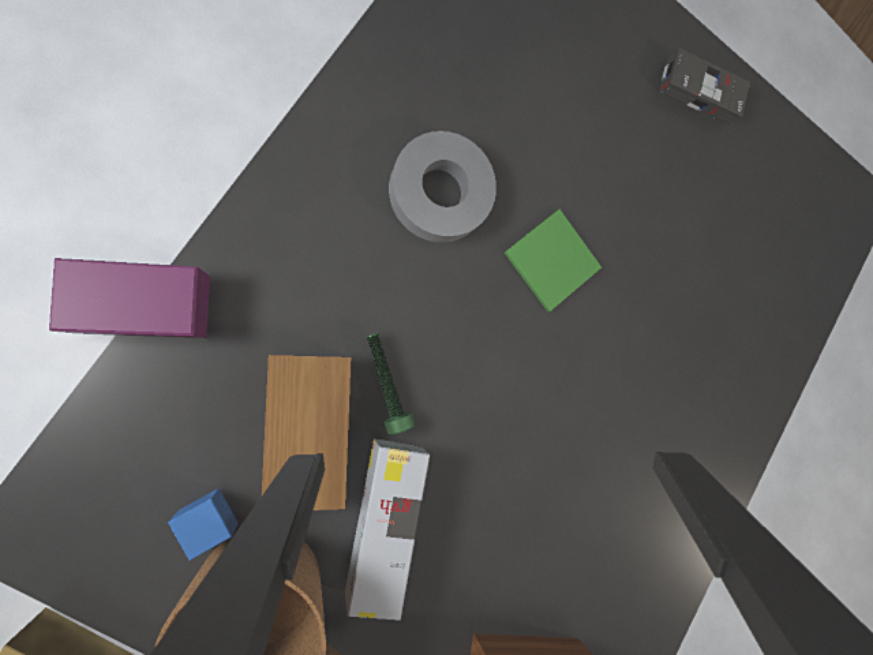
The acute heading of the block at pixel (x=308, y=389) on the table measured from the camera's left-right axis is 88°.
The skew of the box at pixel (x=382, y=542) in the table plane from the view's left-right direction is 79°.
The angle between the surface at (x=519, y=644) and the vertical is 0°.
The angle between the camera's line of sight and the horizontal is 77°.
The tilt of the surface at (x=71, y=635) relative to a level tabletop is 90°.
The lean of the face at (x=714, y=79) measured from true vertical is 90°.
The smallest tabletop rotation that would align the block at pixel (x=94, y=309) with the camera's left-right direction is 2°.
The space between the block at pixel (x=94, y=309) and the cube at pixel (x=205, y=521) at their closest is 0.092 m.
